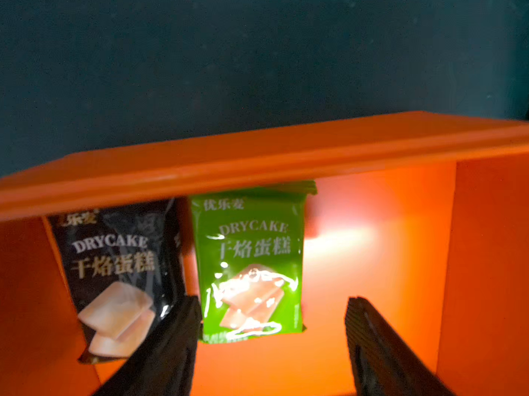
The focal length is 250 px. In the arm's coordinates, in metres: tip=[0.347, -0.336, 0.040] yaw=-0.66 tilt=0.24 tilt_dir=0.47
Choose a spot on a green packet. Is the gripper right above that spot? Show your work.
Green packet: at (251, 263)
Going straight down, the gripper lands at: (272, 295)
Offset right in the picture: about -0.008 m
Offset up in the picture: about 0.014 m
Picture right, in the arm's axes = (cos(yaw), sin(yaw)) = (cos(-0.66), sin(-0.66)) = (0.790, -0.613)
Picture up, in the arm's axes = (-sin(yaw), cos(yaw)) = (0.613, 0.790)
Move = offset right * picture right + offset up * picture up = -0.008 * (0.790, -0.613) + 0.014 * (0.613, 0.790) = (0.002, 0.016) m
Target = tip + move = (0.347, -0.336) + (0.002, 0.016) = (0.349, -0.320) m
Distance to move = sqrt(0.002^2 + 0.016^2) = 0.016 m
Lined up (within 0.02 m)? 0.016 < 0.02, so yes
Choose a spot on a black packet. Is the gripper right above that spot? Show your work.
Black packet: at (118, 283)
Going straight down, the gripper lands at: (272, 295)
Offset right in the picture: about -0.059 m
Offset up in the picture: about 0.010 m
Picture right, in the arm's axes = (cos(yaw), sin(yaw)) = (cos(-0.66), sin(-0.66)) = (0.790, -0.613)
Picture up, in the arm's axes = (-sin(yaw), cos(yaw)) = (0.613, 0.790)
Move = offset right * picture right + offset up * picture up = -0.059 * (0.790, -0.613) + 0.010 * (0.613, 0.790) = (-0.040, 0.044) m
Target = tip + move = (0.347, -0.336) + (-0.040, 0.044) = (0.307, -0.292) m
Distance to move = sqrt((-0.040)^2 + 0.044^2) = 0.059 m
Lined up (within 0.02 m)? 0.059 >= 0.02, so no
